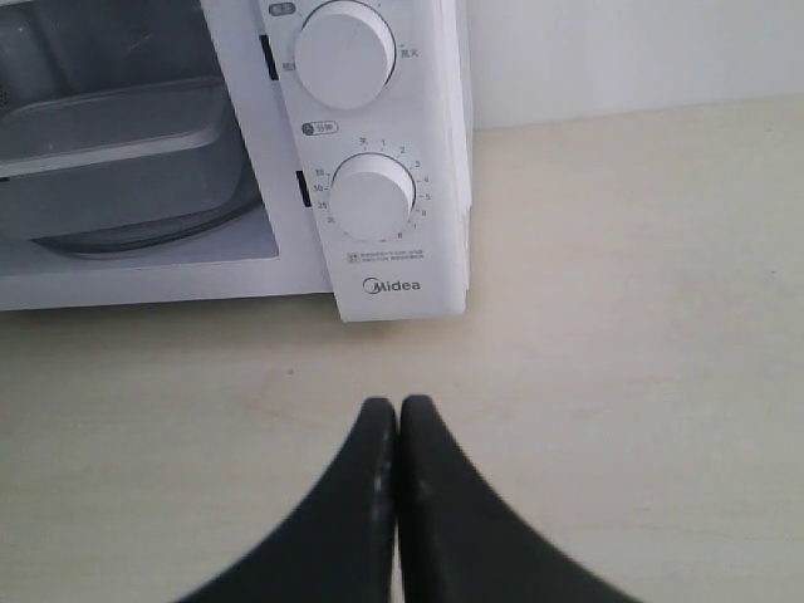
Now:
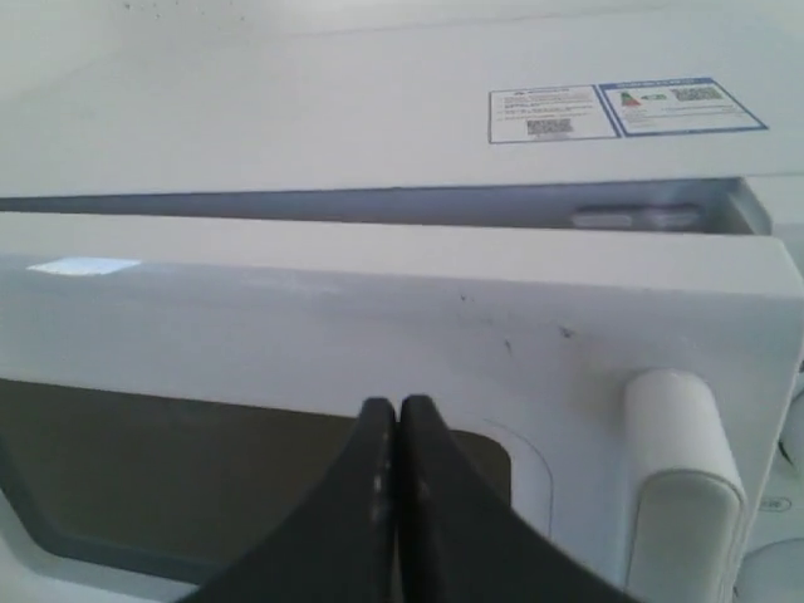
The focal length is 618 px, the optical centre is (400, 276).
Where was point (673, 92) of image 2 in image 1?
out of view
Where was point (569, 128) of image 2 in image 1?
out of view
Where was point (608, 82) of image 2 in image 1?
out of view
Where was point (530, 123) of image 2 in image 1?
out of view
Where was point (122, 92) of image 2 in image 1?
out of view
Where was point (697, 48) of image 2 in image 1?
out of view
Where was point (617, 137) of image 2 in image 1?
out of view
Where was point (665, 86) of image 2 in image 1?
out of view
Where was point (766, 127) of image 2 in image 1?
out of view
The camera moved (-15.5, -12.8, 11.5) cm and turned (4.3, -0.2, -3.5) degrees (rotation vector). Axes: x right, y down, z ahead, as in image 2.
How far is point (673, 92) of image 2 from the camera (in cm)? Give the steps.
In image 1: out of view, so can't triangulate
Estimated depth ≈ 24.7 cm
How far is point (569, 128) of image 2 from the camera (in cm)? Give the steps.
In image 1: out of view, so can't triangulate
Estimated depth ≈ 22.5 cm
